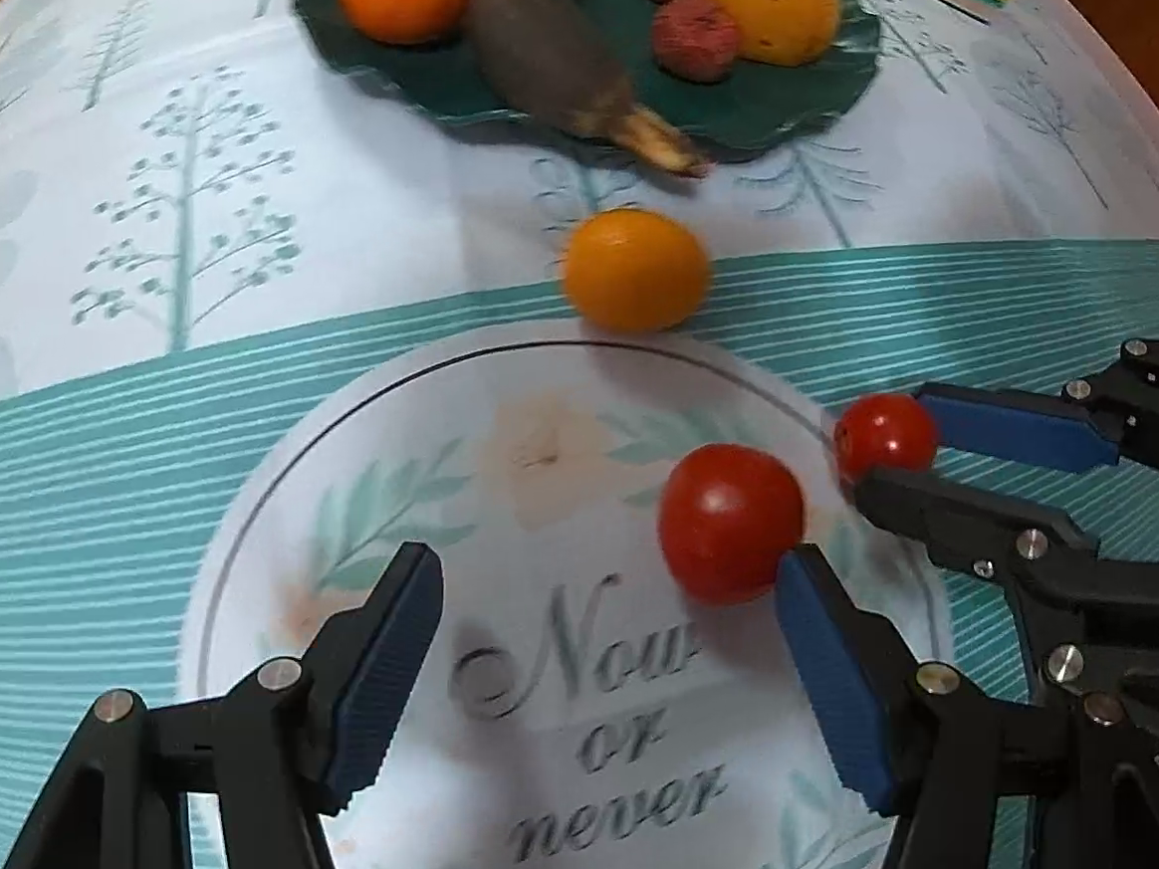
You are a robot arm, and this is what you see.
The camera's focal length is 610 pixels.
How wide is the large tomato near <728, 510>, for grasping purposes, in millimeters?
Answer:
32 millimeters
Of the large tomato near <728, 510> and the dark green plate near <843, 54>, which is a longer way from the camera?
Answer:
the dark green plate
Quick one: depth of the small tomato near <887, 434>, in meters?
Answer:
0.135 meters
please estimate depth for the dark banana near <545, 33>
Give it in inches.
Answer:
5.5 inches
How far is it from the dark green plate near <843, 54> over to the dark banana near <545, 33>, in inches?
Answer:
5.4 inches
